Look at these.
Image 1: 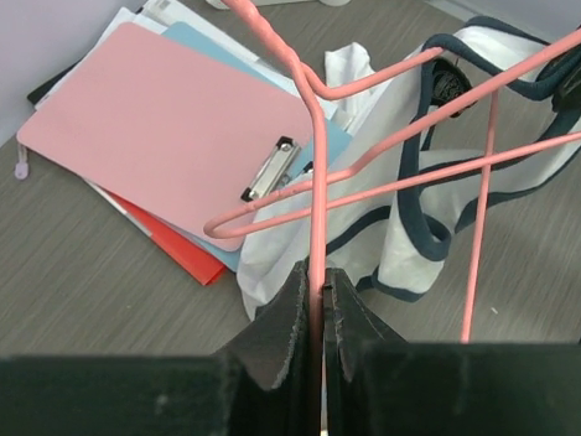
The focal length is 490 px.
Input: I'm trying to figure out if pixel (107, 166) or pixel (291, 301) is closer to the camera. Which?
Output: pixel (291, 301)
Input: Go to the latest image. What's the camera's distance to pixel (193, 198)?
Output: 567 millimeters
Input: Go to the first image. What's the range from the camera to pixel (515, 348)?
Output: 33 millimeters
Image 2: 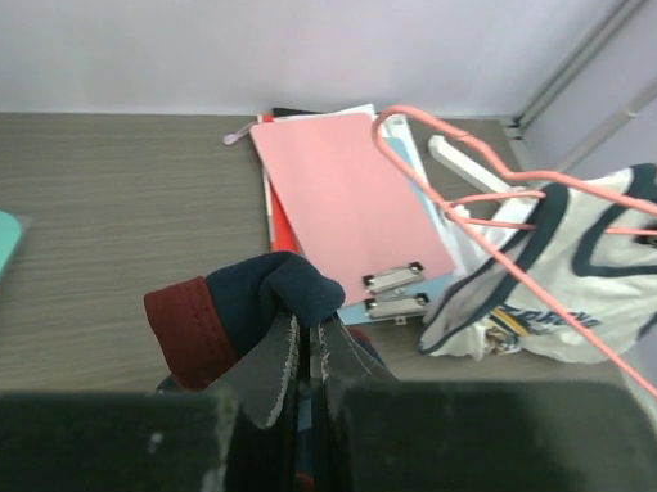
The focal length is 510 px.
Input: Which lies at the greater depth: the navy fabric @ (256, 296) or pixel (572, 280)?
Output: pixel (572, 280)
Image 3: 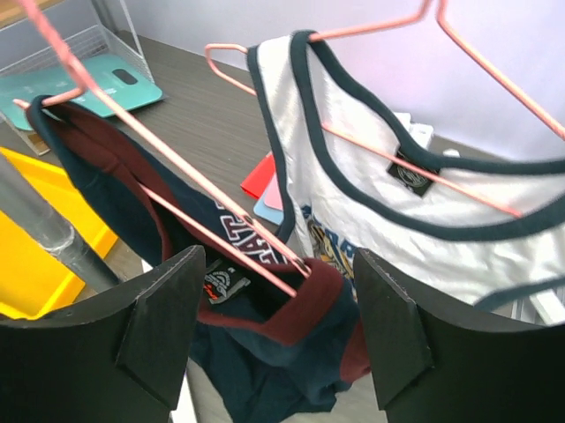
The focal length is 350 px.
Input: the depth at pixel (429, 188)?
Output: 280 millimeters
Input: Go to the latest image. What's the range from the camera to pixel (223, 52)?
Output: 865 millimeters
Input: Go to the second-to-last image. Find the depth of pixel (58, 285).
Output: 586 millimeters
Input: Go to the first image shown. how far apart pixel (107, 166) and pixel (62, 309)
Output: 167 millimeters
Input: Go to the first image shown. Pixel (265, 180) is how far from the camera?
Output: 569 millimeters
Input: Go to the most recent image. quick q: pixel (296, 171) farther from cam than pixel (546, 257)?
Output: yes
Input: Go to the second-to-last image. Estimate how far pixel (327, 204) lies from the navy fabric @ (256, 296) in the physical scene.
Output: 594 millimeters
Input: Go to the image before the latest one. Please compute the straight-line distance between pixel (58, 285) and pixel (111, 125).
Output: 256 millimeters
